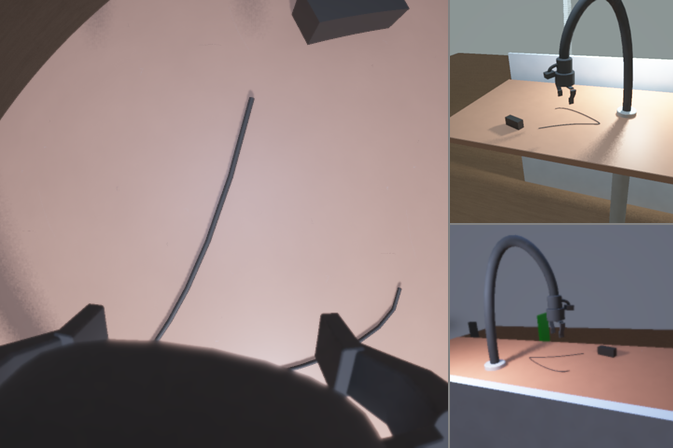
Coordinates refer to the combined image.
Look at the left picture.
Which way is the block seen at column 345, row 17 from the hand, and how far along each of the hand's axes?
[A] right: 8.6 centimetres / down: 18.1 centimetres / forward: 7.4 centimetres
[B] left: 8.6 centimetres / down: 18.1 centimetres / forward: 7.4 centimetres
[C] left: 8.6 centimetres / up: 18.1 centimetres / forward: 7.4 centimetres
[D] right: 8.6 centimetres / up: 18.1 centimetres / forward: 7.4 centimetres
D

